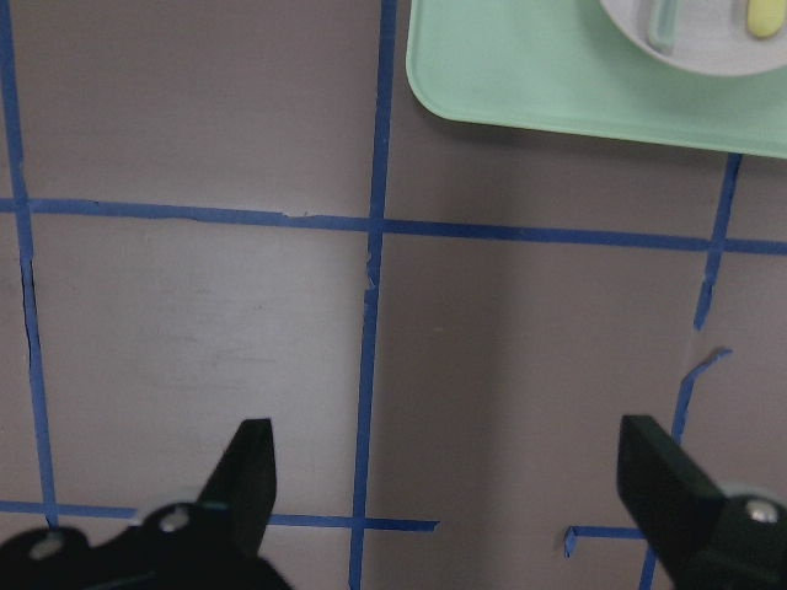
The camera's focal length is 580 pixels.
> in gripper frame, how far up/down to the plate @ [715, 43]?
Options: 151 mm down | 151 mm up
151 mm up
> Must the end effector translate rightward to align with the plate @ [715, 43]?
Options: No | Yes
Yes
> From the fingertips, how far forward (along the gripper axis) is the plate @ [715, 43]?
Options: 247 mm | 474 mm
247 mm
